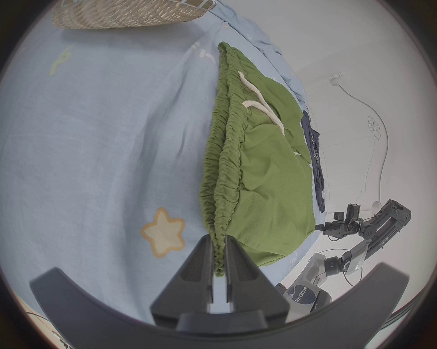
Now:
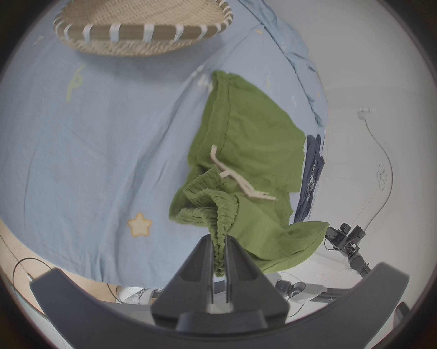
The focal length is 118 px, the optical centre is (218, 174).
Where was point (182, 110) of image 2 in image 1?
[190, 73]
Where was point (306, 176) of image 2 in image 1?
[310, 149]
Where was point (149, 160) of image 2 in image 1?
[164, 123]
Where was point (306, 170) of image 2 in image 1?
[308, 143]
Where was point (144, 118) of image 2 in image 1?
[150, 78]
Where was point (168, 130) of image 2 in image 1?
[180, 90]
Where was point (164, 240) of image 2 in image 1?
hidden
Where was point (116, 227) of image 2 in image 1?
[123, 246]
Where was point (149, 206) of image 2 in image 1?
[175, 193]
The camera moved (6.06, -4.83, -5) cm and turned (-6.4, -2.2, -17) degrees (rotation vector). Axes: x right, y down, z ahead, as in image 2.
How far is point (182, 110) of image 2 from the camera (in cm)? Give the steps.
In image 1: (190, 73)
Lens distortion: too large to triangulate
Depth by eye ≈ 15.1 cm
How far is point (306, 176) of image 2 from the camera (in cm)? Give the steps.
In image 1: (310, 149)
Lens distortion: too large to triangulate
Depth by eye ≈ 52.5 cm
